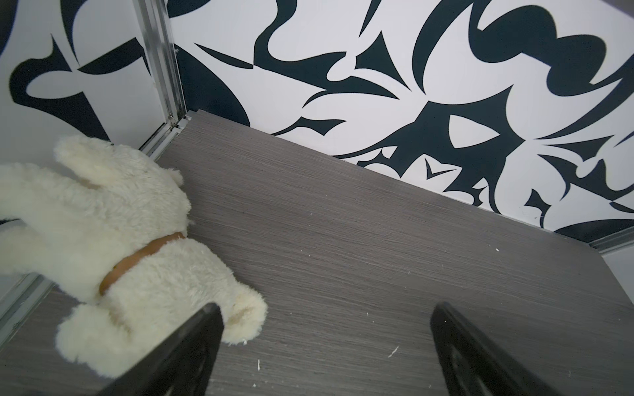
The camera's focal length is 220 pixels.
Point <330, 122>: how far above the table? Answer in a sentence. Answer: Its height is 6.2 cm.
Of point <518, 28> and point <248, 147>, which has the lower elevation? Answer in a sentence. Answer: It's point <248, 147>.
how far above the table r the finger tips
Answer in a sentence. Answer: The drop is 23.5 cm.
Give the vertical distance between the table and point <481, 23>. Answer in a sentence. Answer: Its height is 29.6 cm.
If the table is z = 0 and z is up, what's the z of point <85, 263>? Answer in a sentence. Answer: It's 9.3 cm up.
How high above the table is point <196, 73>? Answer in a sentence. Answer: Its height is 6.5 cm.
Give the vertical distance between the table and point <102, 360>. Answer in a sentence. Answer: It's 9.5 cm up.
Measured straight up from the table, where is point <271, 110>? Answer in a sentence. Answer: Its height is 4.3 cm.
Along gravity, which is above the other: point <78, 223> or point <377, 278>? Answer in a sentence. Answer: It's point <78, 223>.
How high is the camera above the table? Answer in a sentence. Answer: It's 33.7 cm up.
